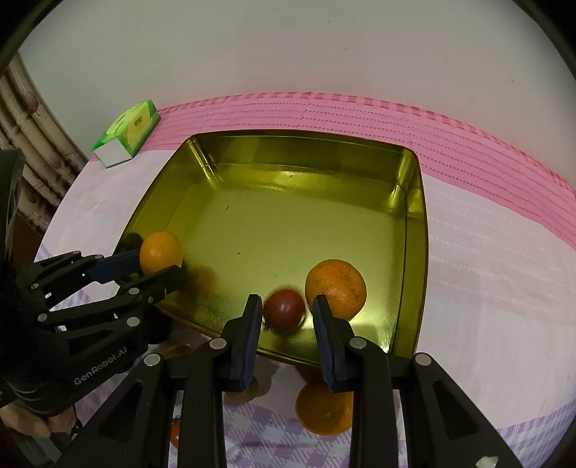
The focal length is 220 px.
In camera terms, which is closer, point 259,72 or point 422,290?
point 422,290

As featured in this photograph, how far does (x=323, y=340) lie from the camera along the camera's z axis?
87 mm

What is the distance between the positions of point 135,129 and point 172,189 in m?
0.242

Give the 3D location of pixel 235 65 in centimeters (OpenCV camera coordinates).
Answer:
(-8.7, -31.1, 28.3)

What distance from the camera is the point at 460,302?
137 mm

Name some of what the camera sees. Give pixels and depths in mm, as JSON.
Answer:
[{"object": "red fruit", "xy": [284, 308], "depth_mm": 136}]

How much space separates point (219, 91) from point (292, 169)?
0.279 meters

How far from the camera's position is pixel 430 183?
0.192 m

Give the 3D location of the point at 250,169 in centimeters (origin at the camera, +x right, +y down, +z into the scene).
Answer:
(-4.0, -8.4, 23.4)

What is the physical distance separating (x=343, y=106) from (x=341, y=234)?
216 mm

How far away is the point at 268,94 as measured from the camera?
0.314 metres

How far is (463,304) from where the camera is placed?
0.135 meters

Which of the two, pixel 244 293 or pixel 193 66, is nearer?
pixel 244 293

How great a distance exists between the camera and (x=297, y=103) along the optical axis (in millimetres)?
289

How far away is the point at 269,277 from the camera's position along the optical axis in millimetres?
175

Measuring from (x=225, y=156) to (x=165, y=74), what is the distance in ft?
1.079

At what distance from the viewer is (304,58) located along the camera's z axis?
24.9 cm

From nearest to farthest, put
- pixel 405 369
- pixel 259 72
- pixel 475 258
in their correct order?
pixel 405 369, pixel 475 258, pixel 259 72
